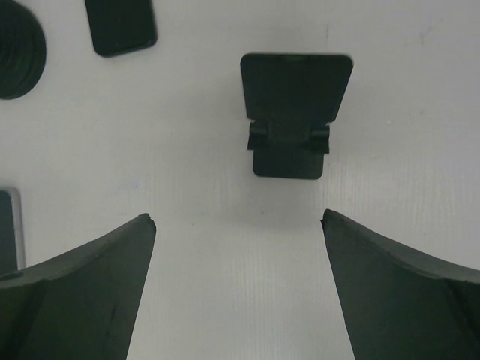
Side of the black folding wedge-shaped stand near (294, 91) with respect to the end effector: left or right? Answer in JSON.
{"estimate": "right"}
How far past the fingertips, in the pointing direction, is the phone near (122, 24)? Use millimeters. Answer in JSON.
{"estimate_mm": 245}
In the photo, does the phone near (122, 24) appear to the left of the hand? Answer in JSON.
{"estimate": true}
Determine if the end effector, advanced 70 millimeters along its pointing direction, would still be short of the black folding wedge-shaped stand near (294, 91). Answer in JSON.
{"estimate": true}
